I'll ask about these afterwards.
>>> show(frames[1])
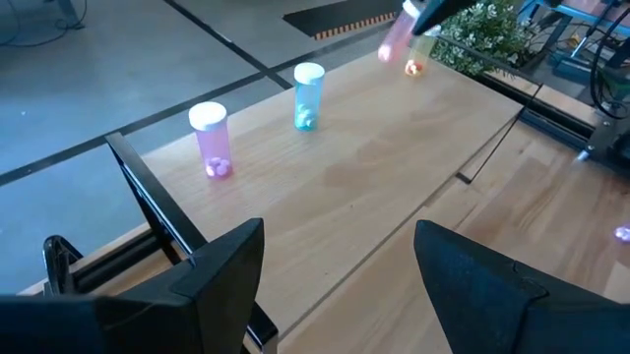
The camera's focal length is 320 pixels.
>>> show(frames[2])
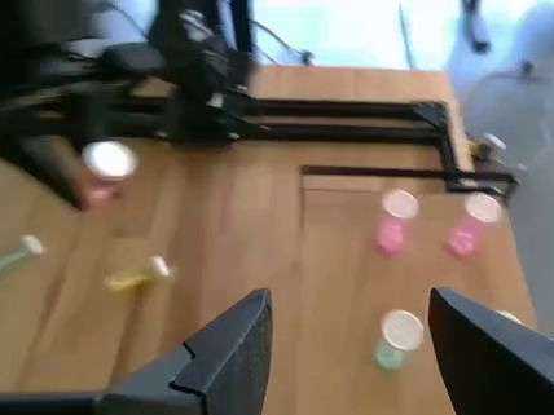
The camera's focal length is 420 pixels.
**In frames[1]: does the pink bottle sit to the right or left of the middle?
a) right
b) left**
b

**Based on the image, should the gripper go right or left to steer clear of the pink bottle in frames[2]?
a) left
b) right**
a

